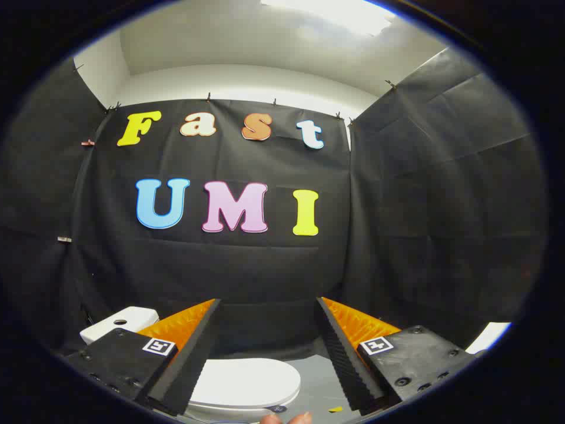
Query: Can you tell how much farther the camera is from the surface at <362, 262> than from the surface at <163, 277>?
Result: 28.2 cm
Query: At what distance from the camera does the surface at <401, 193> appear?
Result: 89.8 cm
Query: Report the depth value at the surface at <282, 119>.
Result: 122.7 cm
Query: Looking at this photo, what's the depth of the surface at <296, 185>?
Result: 116.7 cm
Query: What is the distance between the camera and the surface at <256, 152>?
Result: 111.6 cm
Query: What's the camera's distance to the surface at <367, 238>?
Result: 110.7 cm
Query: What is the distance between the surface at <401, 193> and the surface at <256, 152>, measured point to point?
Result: 87.7 cm
